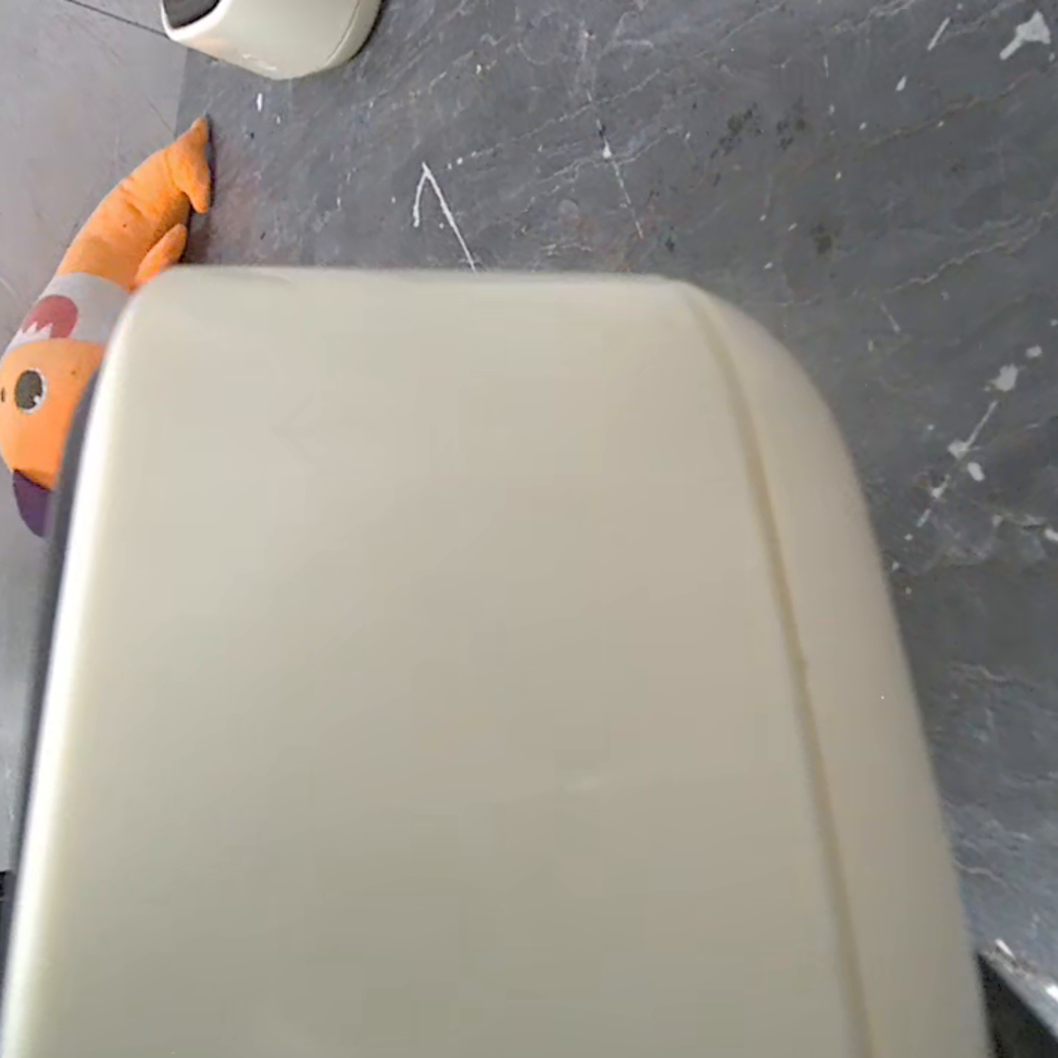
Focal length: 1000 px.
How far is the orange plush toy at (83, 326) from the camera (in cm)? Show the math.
Physical span ≈ 20.8 cm
Edge pixels: (10, 470), (179, 137)
Apparent span = √((179 - 10)² + (470 - 137)²) = 373 px
Depth = focal length · physical span / apparent span = 1000 · 20.8 / 373 = 55.8 cm
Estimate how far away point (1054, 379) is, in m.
0.212
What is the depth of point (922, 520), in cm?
23.3
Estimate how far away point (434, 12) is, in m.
0.430
